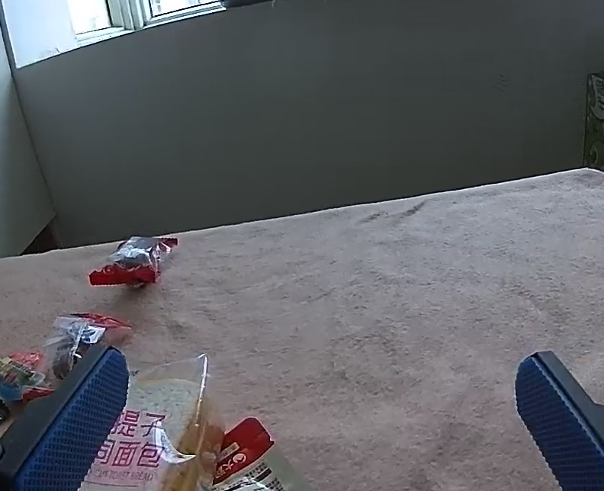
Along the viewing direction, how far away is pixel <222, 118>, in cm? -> 79 cm.
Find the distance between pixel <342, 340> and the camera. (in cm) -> 27 cm.
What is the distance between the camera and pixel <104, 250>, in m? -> 0.42 m.
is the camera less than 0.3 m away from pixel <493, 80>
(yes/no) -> No.
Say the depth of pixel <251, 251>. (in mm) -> 375 mm.
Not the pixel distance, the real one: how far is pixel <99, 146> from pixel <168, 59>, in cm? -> 22 cm.
